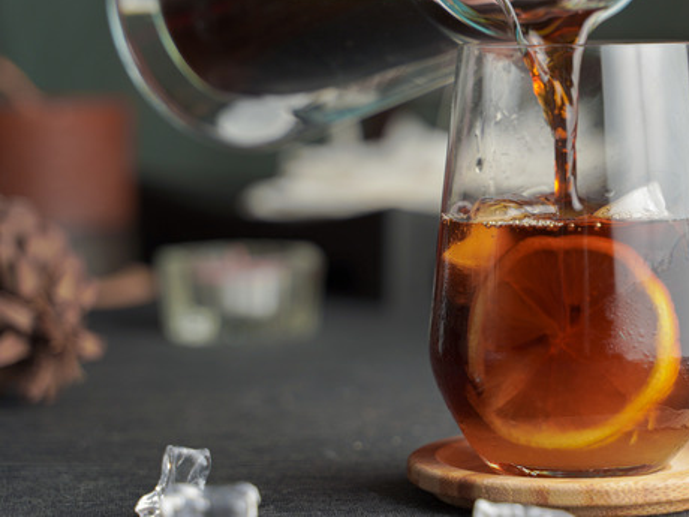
1. For my depth test, please say which of the orange slice @ (571, 342) and the blurred glass container @ (240, 291) is the farther object. Answer in a sentence.
From the camera's viewpoint, the farther of the orange slice @ (571, 342) and the blurred glass container @ (240, 291) is the blurred glass container.
2. From where this photo was taken, how far away is the glass rim @ (578, 45)? Answer in a sentence.
The glass rim @ (578, 45) sits 54.0 cm from the camera.
3. Which one is closer up, the point at (66, 209) or the stemless glass tumbler @ (577, 258)? Answer in a sentence.
Weighing the point at (66, 209) against the stemless glass tumbler @ (577, 258) for camera distance, the nearer is the stemless glass tumbler @ (577, 258).
4. Please identify which of the point at (187, 24) and the point at (643, 192) is nearest the camera. Answer in a sentence.
Looking at the point at (187, 24) and the point at (643, 192), the camera sits closer to the point at (643, 192).
5. what depth is the point at (420, 33) at
Answer in a sentence.
The point at (420, 33) lies at roughly 59.6 cm from the camera.
6. Tell me how far it is between the stemless glass tumbler @ (577, 258) and the blurred glass container @ (240, 291). Answer in a sentence.
The actual distance between the stemless glass tumbler @ (577, 258) and the blurred glass container @ (240, 291) is close to 35.7 cm.
